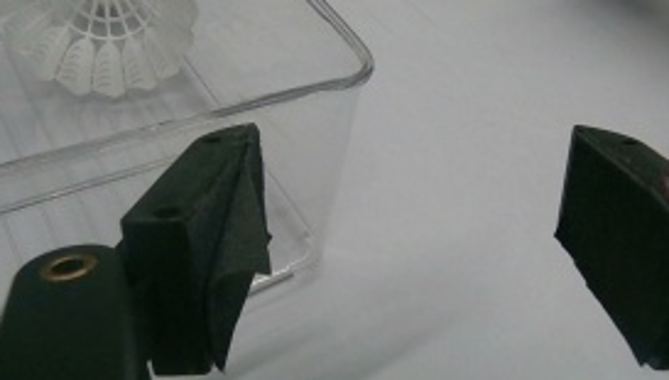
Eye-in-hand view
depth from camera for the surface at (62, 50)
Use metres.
approx. 0.212 metres
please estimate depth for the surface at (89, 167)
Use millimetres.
approx. 97 millimetres
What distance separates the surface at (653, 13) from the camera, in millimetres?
approx. 373 millimetres
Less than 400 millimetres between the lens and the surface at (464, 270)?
yes
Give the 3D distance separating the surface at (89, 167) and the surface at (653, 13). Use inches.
approx. 16.3 inches
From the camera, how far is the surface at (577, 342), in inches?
approx. 6.7 inches
